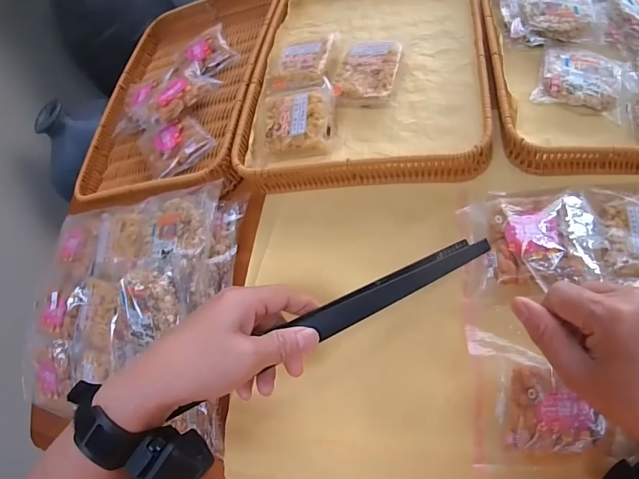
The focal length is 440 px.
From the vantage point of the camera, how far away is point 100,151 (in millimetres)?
556

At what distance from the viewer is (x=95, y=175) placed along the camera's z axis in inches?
21.72

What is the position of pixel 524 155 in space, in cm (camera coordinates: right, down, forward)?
(17.1, -7.5, 34.0)

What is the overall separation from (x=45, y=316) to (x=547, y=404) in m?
0.51

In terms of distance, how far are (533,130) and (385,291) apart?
0.21m

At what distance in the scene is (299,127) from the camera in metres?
0.42

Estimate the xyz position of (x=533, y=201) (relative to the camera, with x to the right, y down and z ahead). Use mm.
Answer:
(174, -34, 332)

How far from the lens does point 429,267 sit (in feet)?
1.03

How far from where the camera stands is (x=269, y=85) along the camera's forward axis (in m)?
0.47

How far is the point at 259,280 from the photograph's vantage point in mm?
399

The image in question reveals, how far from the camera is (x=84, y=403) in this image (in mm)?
230

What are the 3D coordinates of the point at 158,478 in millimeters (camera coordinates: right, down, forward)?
(-108, 147, 238)

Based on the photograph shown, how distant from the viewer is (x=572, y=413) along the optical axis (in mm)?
257

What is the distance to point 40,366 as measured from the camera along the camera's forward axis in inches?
16.54
